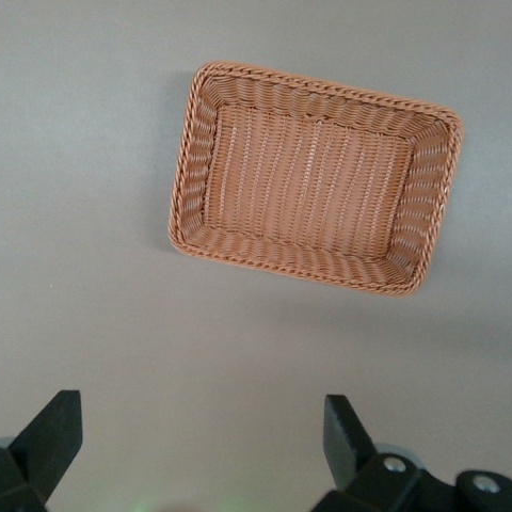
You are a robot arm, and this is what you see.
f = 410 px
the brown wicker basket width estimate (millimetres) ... 243
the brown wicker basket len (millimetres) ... 342
